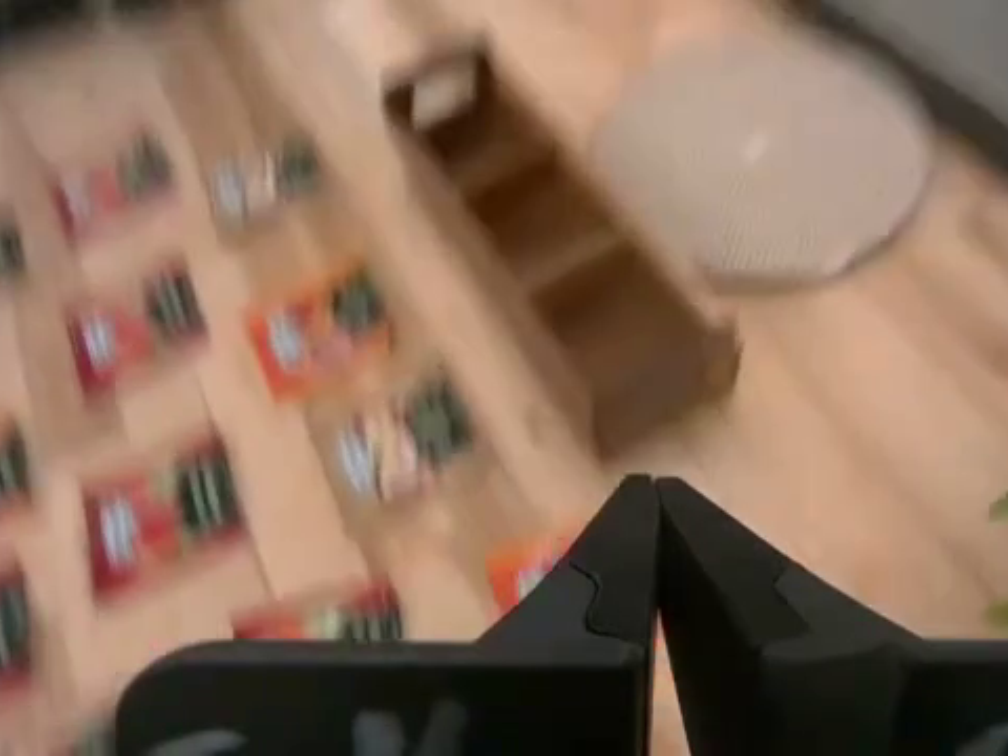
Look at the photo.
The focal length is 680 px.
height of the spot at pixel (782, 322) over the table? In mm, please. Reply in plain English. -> Measured up from the table, the spot at pixel (782, 322) is at 0 millimetres.
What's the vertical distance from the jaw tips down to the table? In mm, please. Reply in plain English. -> To bring its tips level with the table, the hand must descend 208 millimetres.
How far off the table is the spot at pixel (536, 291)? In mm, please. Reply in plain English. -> The spot at pixel (536, 291) is 47 millimetres above the table.
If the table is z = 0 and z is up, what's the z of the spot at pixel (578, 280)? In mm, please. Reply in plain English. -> Measured up from the table, the spot at pixel (578, 280) is at 41 millimetres.
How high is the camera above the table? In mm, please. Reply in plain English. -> The lens's height over the table is 314 millimetres.
